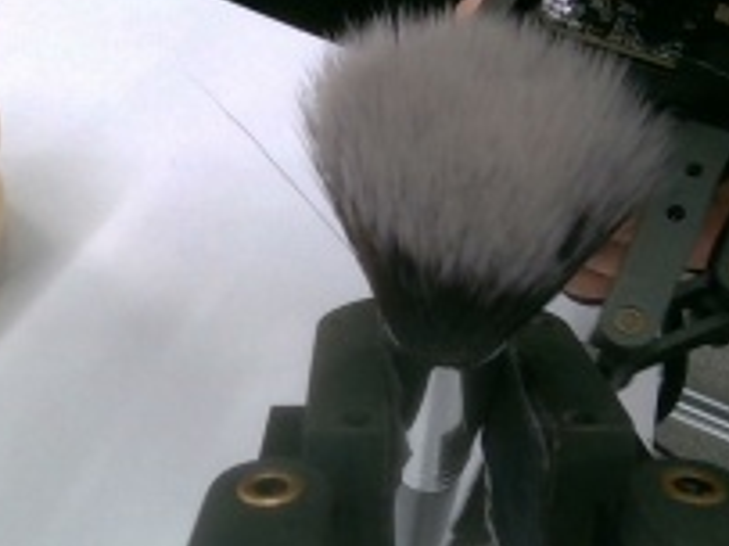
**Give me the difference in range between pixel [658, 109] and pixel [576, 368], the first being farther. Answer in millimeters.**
about 67 millimetres

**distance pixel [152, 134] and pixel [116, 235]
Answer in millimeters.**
about 74 millimetres

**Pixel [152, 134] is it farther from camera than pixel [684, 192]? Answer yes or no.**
yes

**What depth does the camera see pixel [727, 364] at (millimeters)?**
about 1375 millimetres

